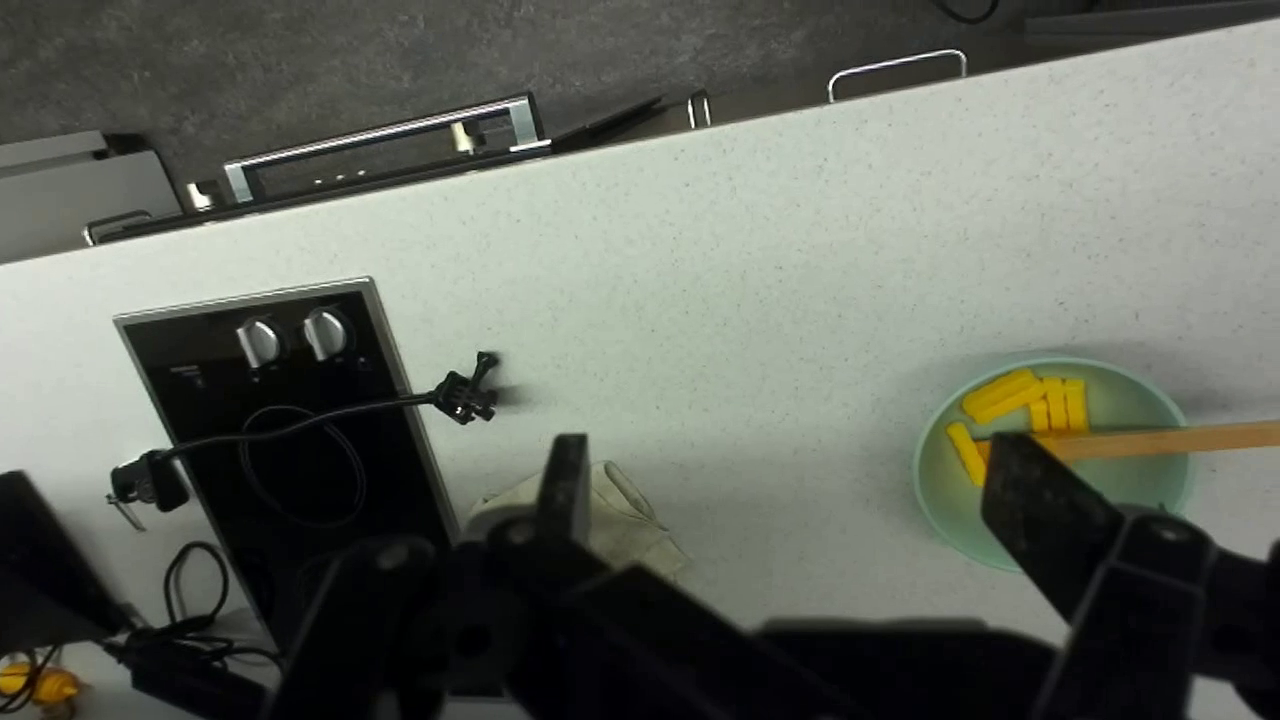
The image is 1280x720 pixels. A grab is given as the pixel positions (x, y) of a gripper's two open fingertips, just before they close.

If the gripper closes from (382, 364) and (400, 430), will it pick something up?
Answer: No

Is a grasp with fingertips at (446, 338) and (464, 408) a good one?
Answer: No

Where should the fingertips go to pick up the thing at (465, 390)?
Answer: [[445, 351], [481, 432]]

